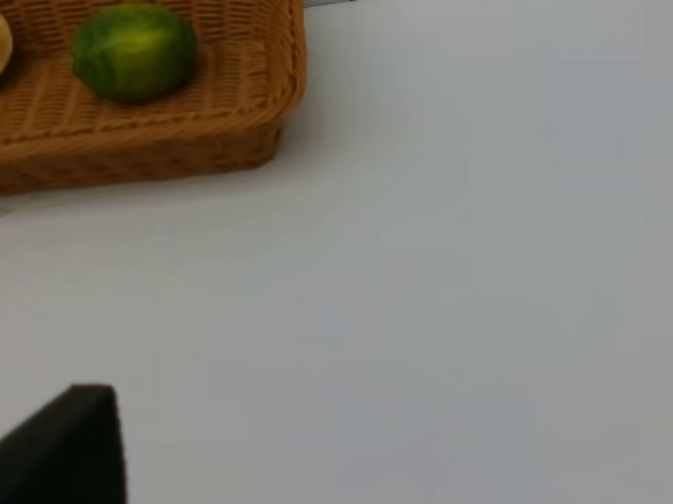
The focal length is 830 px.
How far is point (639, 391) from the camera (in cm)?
41.3
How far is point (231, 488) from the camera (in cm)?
39.3
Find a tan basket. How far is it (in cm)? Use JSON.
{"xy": [147, 142], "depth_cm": 48.6}
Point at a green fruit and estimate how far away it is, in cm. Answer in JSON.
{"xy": [136, 49], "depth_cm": 54.7}
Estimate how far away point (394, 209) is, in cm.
51.0
